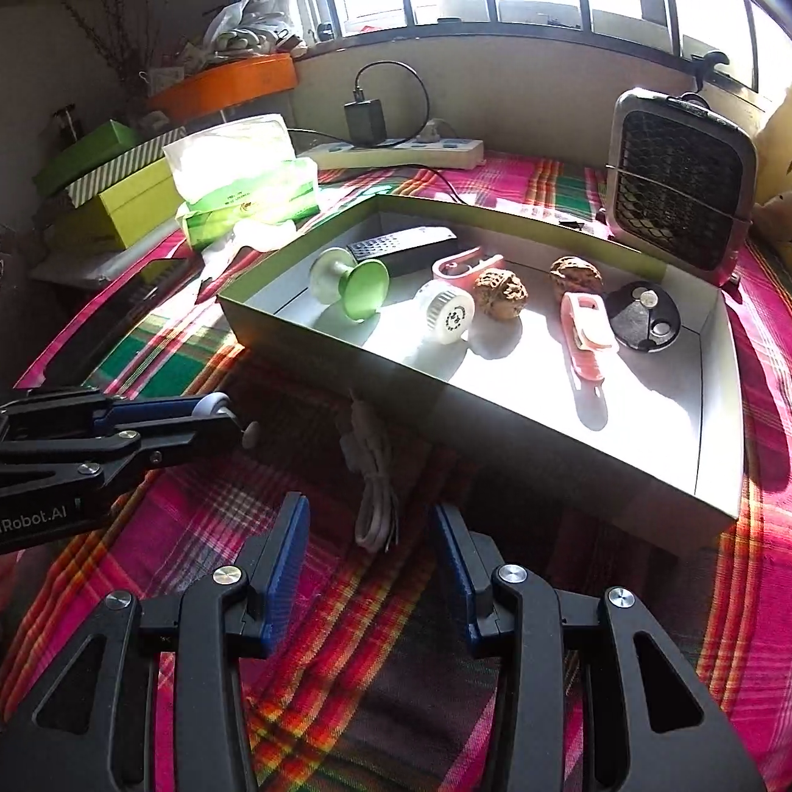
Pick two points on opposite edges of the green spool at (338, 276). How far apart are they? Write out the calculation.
Actual size ≈ 4.3 cm
Edge pixels: (313, 264), (384, 299)
Size in the image = sqrt((384 - 313)^2 + (299 - 264)^2) = 79 px
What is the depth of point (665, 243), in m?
0.181
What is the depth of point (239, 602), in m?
0.069
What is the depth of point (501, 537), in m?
0.118
